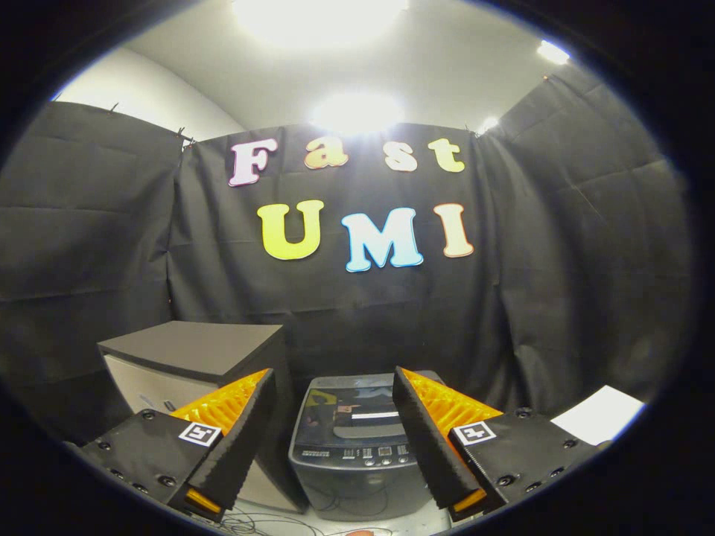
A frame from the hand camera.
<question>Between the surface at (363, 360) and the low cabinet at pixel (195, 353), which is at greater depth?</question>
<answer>the surface at (363, 360)</answer>
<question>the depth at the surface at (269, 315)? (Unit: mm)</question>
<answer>roughly 1065 mm</answer>
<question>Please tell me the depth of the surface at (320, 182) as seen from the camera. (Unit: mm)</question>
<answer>roughly 1176 mm</answer>
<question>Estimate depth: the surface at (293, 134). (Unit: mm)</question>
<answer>roughly 1187 mm</answer>
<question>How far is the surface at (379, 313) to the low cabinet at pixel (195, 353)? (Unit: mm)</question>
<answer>roughly 828 mm</answer>
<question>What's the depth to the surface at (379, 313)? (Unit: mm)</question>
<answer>roughly 1075 mm</answer>
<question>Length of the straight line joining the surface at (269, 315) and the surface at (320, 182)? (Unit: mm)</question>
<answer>roughly 799 mm</answer>
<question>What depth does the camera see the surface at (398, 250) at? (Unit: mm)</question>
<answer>roughly 1114 mm</answer>
